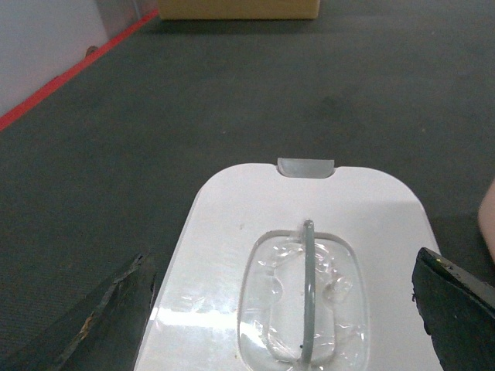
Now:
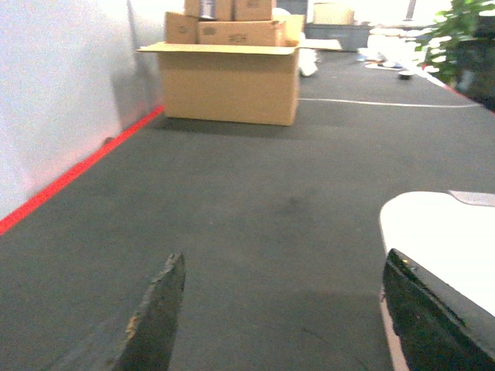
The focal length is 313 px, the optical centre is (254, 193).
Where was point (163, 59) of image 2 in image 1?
out of view
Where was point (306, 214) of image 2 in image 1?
[348, 115]
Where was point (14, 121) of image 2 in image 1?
out of view
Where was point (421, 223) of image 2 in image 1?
out of view
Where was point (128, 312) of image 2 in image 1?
on the gripper
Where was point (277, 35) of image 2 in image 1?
out of view
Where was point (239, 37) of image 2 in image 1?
out of view
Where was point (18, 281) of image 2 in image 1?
out of view
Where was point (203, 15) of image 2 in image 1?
out of view
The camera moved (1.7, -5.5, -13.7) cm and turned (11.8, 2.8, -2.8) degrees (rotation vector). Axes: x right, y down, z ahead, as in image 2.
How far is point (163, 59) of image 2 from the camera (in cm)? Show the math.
Same point in image 1: out of view, so can't triangulate
Depth ≈ 101.4 cm
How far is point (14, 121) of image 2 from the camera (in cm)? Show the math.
Same point in image 1: out of view, so can't triangulate
Depth ≈ 64.0 cm
